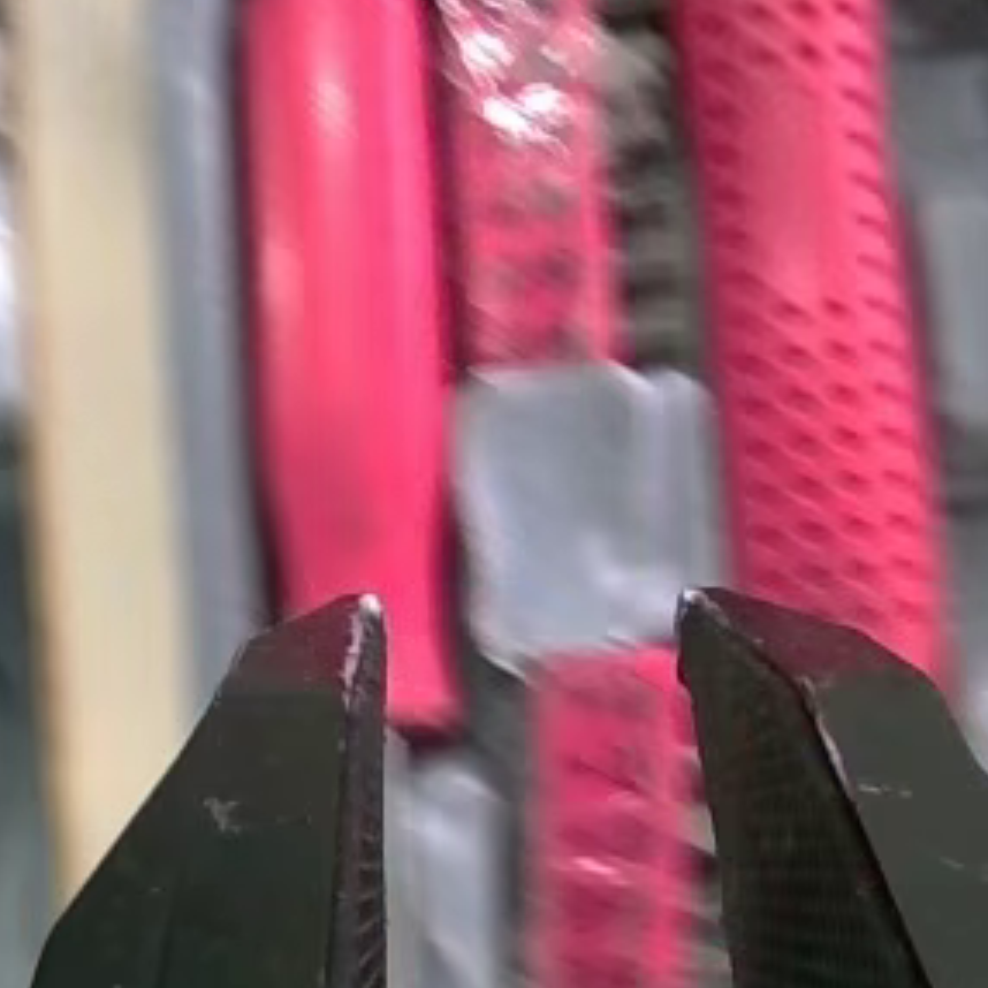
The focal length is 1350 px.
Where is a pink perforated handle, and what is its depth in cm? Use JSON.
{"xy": [340, 177], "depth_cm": 15.1}
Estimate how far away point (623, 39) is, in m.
0.15
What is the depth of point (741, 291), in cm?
14.6
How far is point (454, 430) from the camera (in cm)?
15.2
